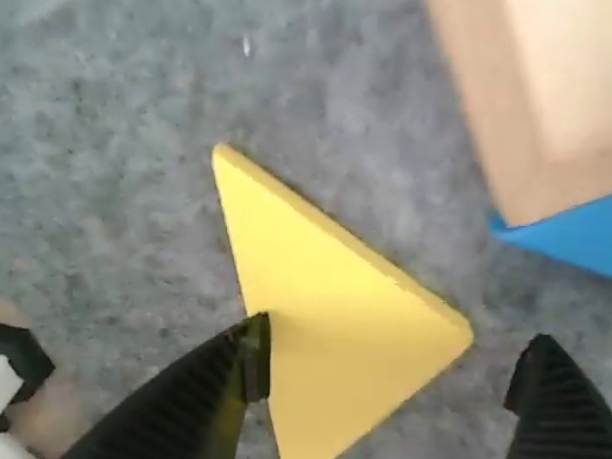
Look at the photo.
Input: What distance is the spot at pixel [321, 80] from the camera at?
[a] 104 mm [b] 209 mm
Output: [a]
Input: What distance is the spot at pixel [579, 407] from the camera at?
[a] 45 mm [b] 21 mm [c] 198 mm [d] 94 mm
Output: [d]
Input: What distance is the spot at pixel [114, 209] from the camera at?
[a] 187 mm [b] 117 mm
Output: [b]
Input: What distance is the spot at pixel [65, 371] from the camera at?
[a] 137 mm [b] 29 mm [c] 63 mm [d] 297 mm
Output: [a]
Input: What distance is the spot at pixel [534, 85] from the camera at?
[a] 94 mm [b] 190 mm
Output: [a]
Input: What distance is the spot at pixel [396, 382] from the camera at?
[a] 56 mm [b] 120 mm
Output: [b]
